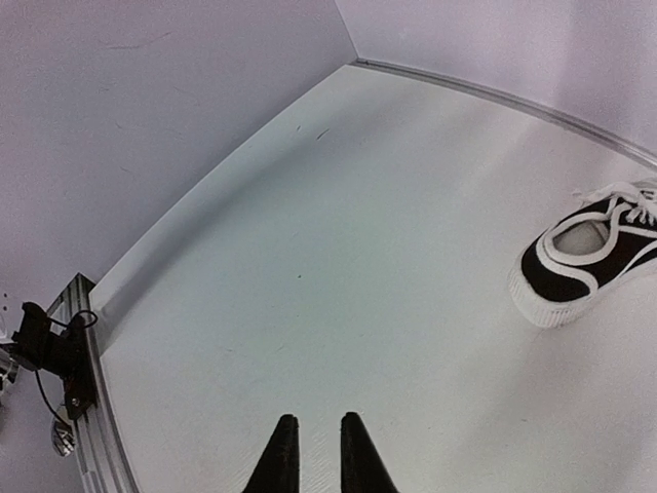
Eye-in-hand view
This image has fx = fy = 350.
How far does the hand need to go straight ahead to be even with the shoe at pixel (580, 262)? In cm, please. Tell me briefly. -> Estimated 11.9 cm.
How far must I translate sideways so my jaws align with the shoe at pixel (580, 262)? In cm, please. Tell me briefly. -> I'd say 18.4 cm to the right.
